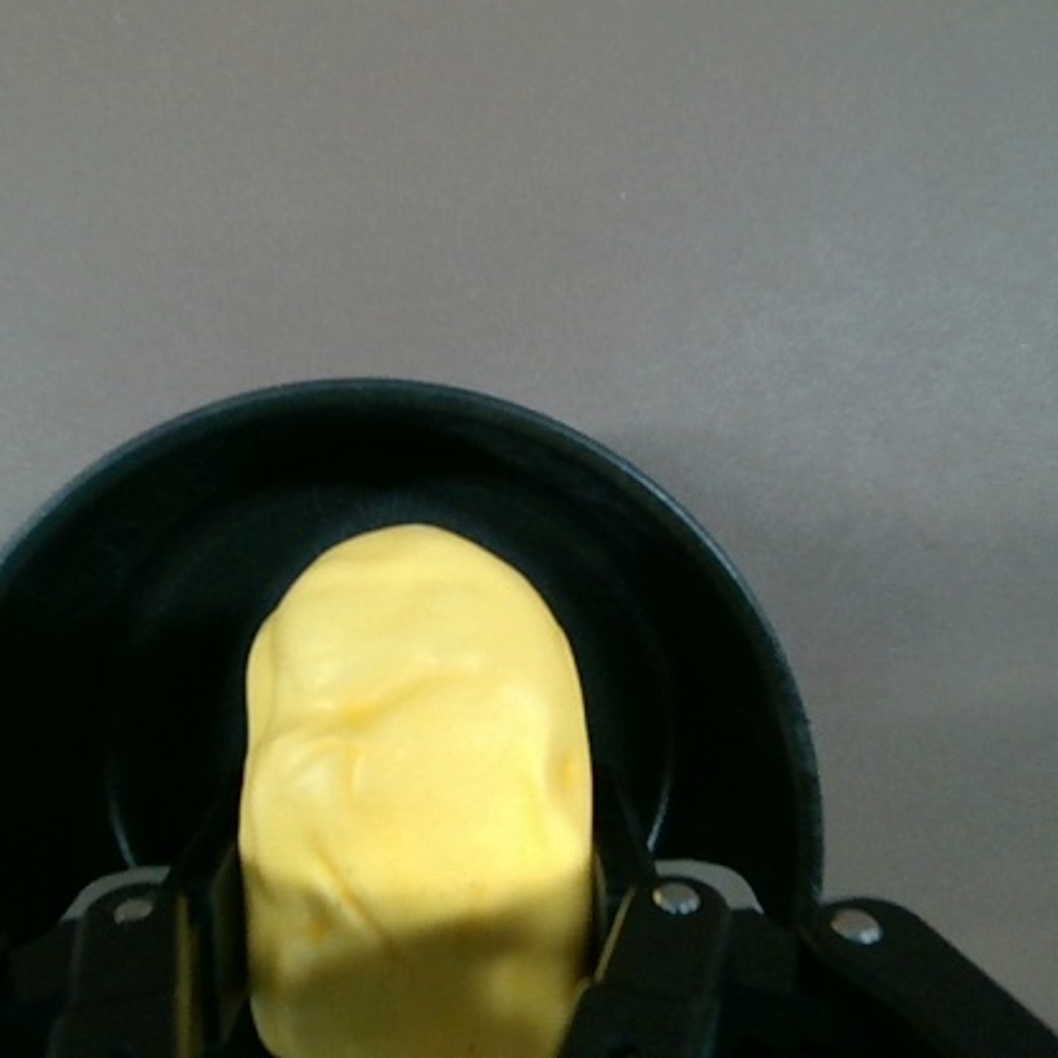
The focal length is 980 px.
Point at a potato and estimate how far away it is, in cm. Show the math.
Position in the image: (418, 747)
Endpoints: (244, 792), (591, 792)
Size in pixels = 591 − 244 = 347 px
True size ≈ 4.8 cm
Distance from the camera = focal length × true size ÷ size in pixels = 980 × 4.8 ÷ 347 = 13.6 cm
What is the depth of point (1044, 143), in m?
0.277
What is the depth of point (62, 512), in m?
0.181
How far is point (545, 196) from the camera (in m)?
0.273
